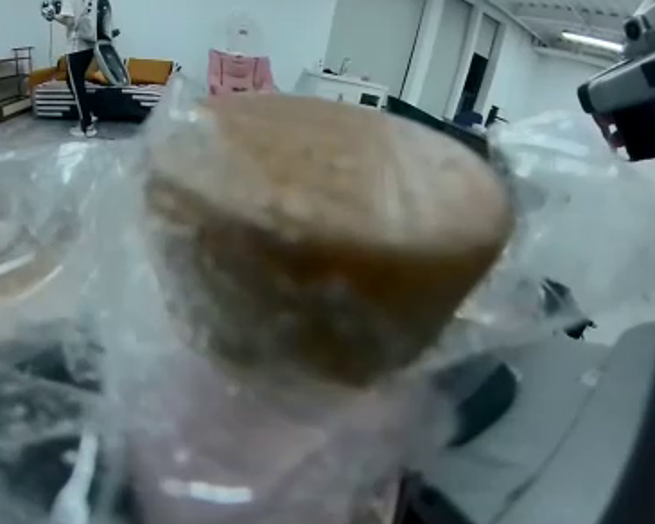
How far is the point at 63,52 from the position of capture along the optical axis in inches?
60.06

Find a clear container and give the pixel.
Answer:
[302,270]

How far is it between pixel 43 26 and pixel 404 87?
5.266 m

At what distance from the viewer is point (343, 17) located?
9.070 feet

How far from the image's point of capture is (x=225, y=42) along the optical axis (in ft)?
7.625

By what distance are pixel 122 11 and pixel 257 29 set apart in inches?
65.60

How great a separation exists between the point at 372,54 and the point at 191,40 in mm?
2624

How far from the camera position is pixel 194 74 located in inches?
95.80

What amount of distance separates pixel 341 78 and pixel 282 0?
1.246m

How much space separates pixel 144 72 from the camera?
203.2 centimetres

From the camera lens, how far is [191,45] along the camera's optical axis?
218.8cm

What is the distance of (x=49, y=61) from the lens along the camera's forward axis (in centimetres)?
149.5

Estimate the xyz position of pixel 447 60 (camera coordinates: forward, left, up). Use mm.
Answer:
(3786, -2272, 3238)

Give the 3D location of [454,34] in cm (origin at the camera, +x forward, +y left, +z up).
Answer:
(353.1, -243.0, 359.4)

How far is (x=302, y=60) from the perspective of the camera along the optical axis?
2881 mm

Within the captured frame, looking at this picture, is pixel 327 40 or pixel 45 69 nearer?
pixel 45 69

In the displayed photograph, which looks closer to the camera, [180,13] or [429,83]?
[180,13]

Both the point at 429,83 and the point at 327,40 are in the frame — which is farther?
the point at 429,83
